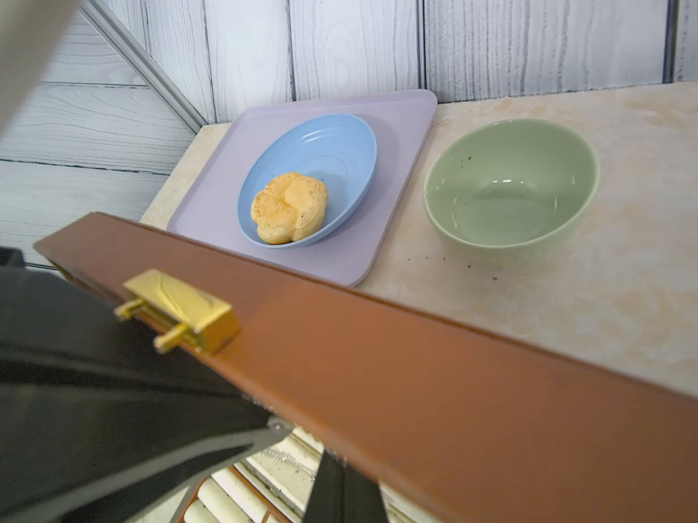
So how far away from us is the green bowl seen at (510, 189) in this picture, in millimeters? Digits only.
259
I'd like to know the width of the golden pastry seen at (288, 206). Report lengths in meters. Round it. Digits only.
0.09
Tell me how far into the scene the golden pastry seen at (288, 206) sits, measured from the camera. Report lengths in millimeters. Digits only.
335
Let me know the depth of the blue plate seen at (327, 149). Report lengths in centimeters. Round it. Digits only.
39
